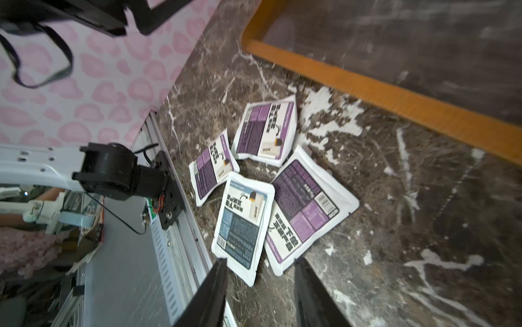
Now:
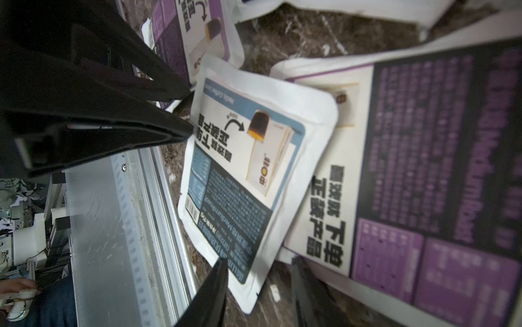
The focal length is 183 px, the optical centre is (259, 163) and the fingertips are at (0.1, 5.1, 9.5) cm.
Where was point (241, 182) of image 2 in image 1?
[246, 219]
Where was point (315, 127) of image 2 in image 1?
[270, 195]
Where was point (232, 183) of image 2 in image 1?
[243, 220]
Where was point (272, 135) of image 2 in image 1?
[257, 199]
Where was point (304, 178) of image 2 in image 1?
[268, 208]
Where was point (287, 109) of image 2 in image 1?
[261, 189]
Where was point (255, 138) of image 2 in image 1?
[252, 200]
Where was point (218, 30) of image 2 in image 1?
[228, 162]
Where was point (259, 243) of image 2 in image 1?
[255, 244]
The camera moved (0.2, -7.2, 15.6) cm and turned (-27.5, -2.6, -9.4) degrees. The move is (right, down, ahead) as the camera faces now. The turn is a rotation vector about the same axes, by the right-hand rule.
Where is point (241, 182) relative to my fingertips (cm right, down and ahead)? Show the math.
Match in image 1: (246, 219)
Lens distortion: small, but non-square pixels can throw off triangulation
Depth ≈ 11.1 cm
Right of the camera ≈ -1.1 cm
Down from the camera ≈ 1.0 cm
Offset = (right, down, depth) − fingertips = (-1.1, 1.0, 11.1) − (0.1, 5.1, 9.5) = (-1.2, -4.1, 1.6) cm
Between the fingers? no
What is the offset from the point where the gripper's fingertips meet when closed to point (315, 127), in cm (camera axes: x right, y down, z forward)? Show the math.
Match in image 1: (270, 195)
Lens distortion: small
With the camera's turn undone = (270, 195) rotated by (27.5, 2.6, 9.4) degrees = (281, 108)
Parallax in x = 281 − 315 = -34 px
Pixels from centre = 281 − 259 = 22 px
Depth = (focal length × move right − pixels from centre × move ahead) / parallax = (183 × 0.2 − 22 × 15.6) / (-34) = (36.6 − 343.2) / (-34) = -306.6 / (-34) = 9.0 cm
Right of the camera ≈ 2.8 cm
Down from the camera ≈ -1.6 cm
Offset = (right, down, depth) − fingertips = (2.8, -1.6, 9.0) − (0.1, 5.1, 9.5) = (2.7, -6.7, -0.5) cm
Between the fingers? no
